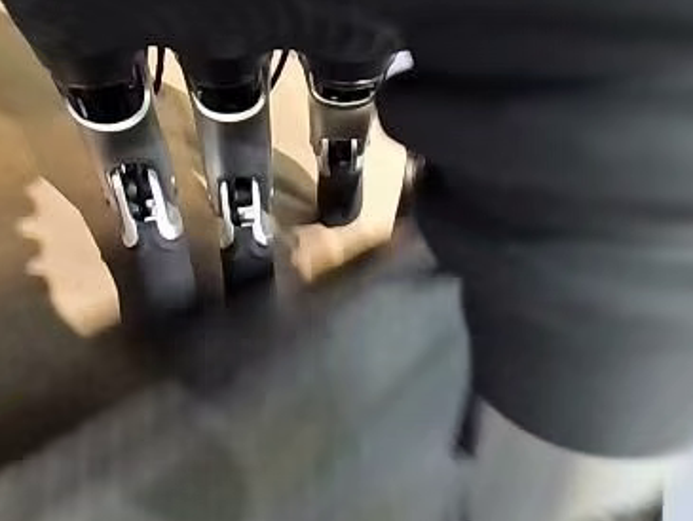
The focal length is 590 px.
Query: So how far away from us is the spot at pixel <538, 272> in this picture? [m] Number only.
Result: 0.06
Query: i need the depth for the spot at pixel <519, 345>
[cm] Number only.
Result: 7
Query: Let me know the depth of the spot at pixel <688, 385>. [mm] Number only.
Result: 67
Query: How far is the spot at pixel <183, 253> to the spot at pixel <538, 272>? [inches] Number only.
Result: 4
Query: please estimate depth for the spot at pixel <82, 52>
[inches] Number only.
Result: 4
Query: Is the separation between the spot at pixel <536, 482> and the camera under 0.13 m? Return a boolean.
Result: true
